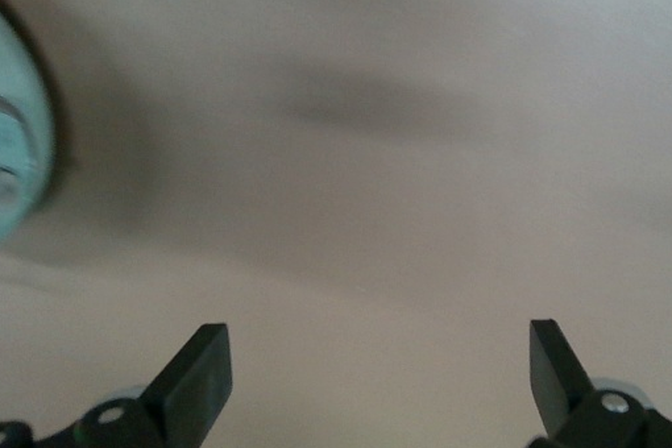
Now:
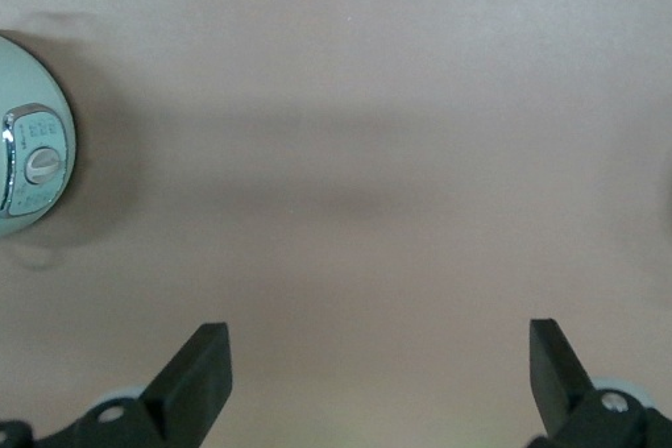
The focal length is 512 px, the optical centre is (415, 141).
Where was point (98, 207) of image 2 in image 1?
[85, 223]
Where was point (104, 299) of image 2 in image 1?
[90, 333]
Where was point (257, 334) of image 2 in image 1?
[287, 415]
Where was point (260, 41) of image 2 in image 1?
[356, 38]
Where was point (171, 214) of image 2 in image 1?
[188, 254]
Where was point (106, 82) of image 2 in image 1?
[102, 53]
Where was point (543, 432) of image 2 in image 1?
on the gripper
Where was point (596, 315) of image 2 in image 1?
out of view
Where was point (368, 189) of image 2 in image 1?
[481, 286]
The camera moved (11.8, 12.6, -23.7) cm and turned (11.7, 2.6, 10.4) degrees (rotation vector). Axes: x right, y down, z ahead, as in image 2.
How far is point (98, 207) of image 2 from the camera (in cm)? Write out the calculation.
In image 1: (85, 223)
Lens distortion: small
With the camera's turn undone = (85, 223) rotated by (-11.7, -2.6, -10.4) degrees = (59, 408)
Parallax in y = 408 - 207 = 201 px
Pixels from centre = 408 - 141 = 267 px
Depth = (focal length * move down - pixels from centre * move ahead) / parallax = (512 * 12.6 - 267 * (-23.7)) / 201 = (6451.2 - (-6327.9)) / 201 = 12779.1 / 201 = 63.6 cm
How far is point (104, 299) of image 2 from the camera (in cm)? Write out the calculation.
In image 1: (90, 333)
Lens distortion: small
With the camera's turn undone = (90, 333) rotated by (-11.7, -2.6, -10.4) degrees = (71, 543)
Parallax in y = 543 - 299 = 244 px
Pixels from centre = 543 - 141 = 402 px
Depth = (focal length * move down - pixels from centre * move ahead) / parallax = (512 * 12.6 - 402 * (-23.7)) / 244 = (6451.2 - (-9527.4)) / 244 = 15978.6 / 244 = 65.5 cm
